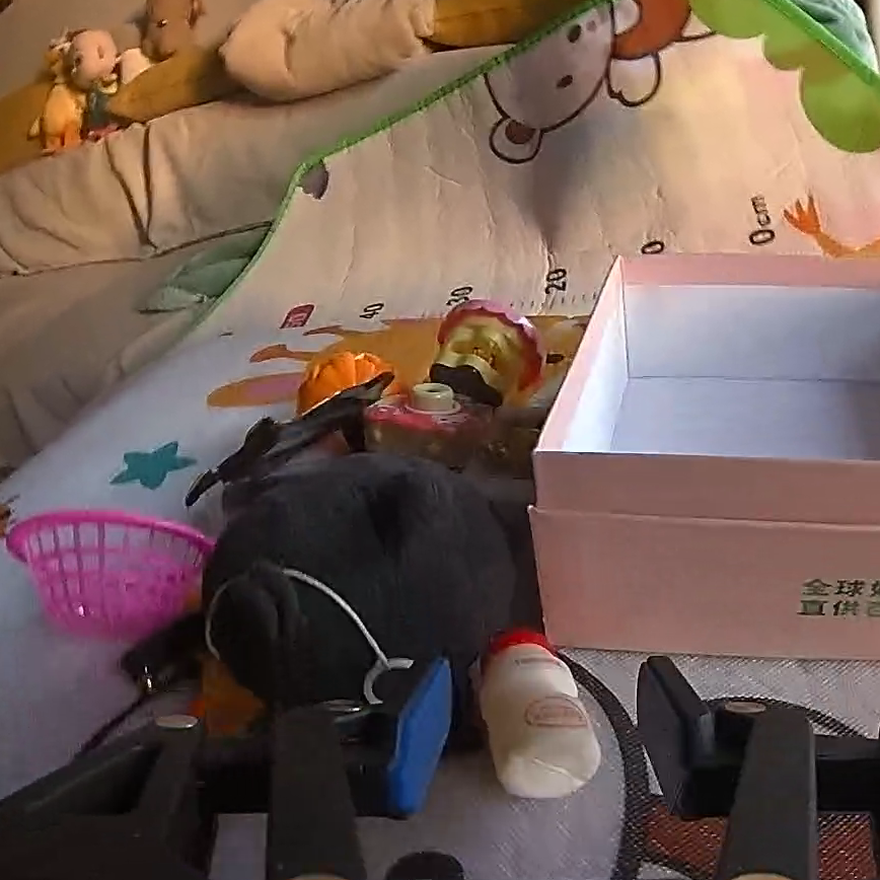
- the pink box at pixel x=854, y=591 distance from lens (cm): 19.4
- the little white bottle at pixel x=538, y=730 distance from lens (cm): 17.5
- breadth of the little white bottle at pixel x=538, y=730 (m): 0.026
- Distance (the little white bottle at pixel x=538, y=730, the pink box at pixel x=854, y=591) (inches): 3.7
